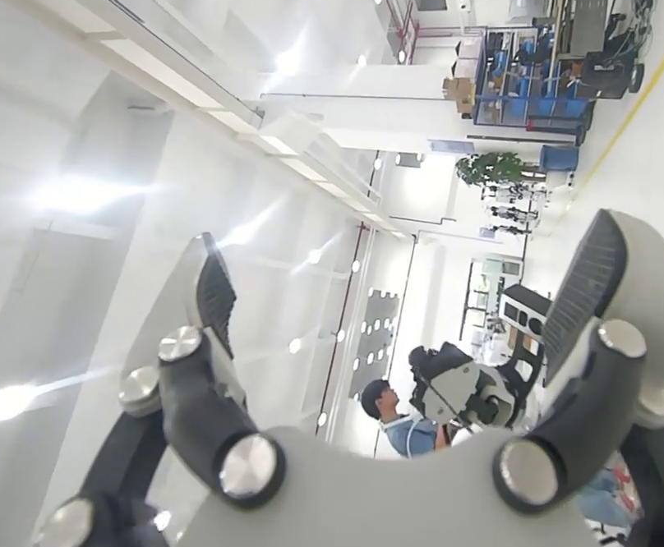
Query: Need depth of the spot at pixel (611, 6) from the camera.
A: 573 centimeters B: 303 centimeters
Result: B
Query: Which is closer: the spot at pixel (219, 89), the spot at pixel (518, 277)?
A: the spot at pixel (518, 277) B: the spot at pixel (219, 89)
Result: B
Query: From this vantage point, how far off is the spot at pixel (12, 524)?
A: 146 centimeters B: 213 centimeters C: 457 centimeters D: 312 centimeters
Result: C
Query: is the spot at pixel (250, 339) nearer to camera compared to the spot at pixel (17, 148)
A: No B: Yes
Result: A
